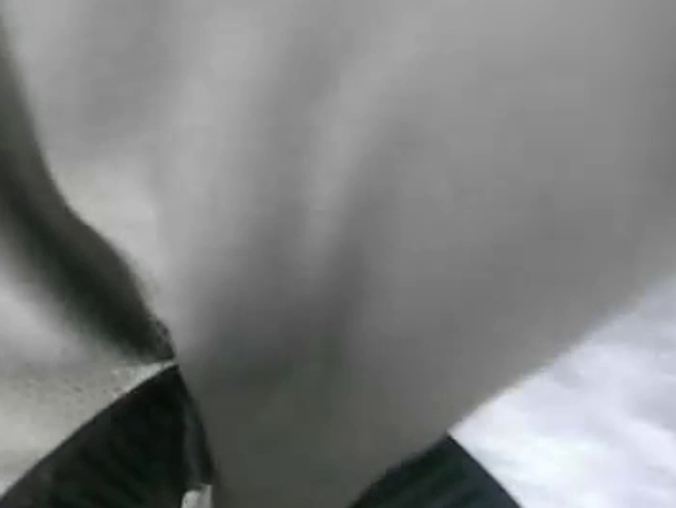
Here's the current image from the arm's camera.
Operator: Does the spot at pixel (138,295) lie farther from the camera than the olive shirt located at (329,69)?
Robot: yep
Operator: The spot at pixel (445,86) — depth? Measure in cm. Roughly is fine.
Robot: 11 cm
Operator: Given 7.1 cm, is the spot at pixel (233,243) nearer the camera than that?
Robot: nope
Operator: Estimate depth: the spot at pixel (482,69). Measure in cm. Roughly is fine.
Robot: 11 cm
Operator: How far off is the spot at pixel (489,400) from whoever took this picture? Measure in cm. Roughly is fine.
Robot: 13 cm
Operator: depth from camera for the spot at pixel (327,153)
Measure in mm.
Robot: 112 mm
